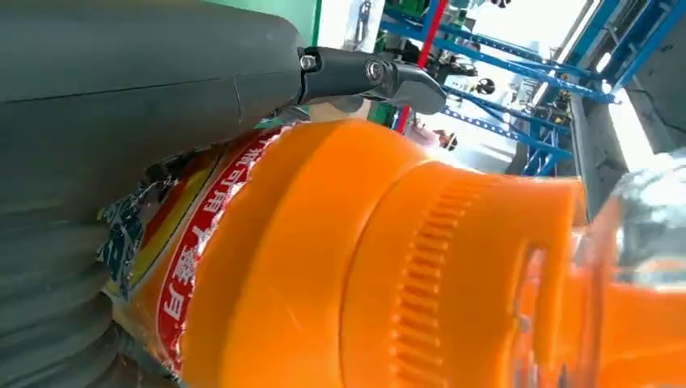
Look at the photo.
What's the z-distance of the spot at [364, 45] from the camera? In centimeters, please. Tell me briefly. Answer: Close to 121.5 cm.
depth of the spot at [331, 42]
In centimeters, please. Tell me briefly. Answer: 91.7 cm or so.
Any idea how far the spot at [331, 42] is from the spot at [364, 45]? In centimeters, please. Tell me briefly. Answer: 33.8 cm
